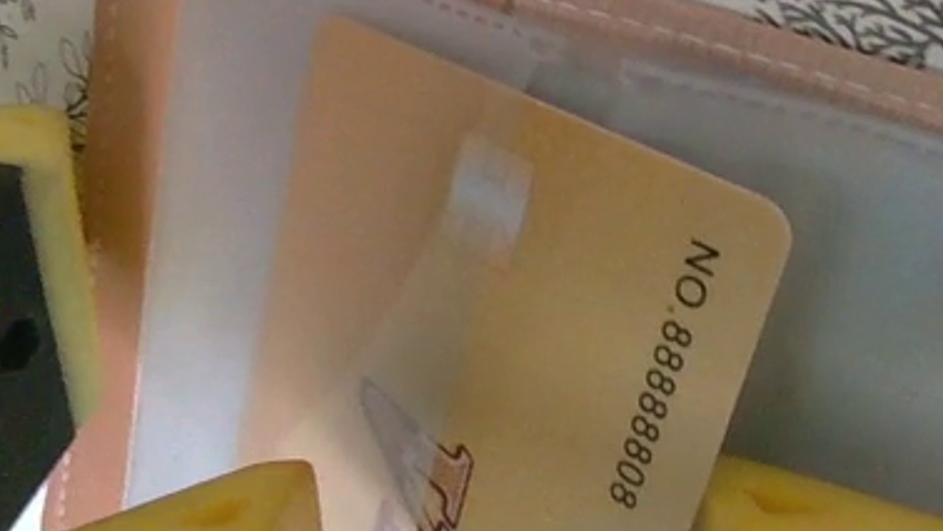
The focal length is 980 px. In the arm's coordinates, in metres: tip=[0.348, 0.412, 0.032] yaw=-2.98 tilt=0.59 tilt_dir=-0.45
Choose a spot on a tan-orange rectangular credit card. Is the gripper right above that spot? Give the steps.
Tan-orange rectangular credit card: at (517, 302)
Going straight down, the gripper lands at: (508, 493)
Error right in the picture ≈ 0.000 m
Error up in the picture ≈ 0.019 m
Picture right, in the arm's axes = (cos(yaw), sin(yaw)) = (cos(-2.98), sin(-2.98)) = (-0.987, -0.161)
Picture up, in the arm's axes = (-sin(yaw), cos(yaw)) = (0.161, -0.987)
Move = error right * picture right + error up * picture up = 0.000 * (-0.987, -0.161) + 0.019 * (0.161, -0.987) = (0.003, -0.019) m
Goal = tip + move = (0.348, 0.412) + (0.003, -0.019) = (0.351, 0.393) m
Length of the move = sqrt(0.003^2 + (-0.019)^2) = 0.019 m
Lined up (within 0.02 m)? 0.019 < 0.02, so yes
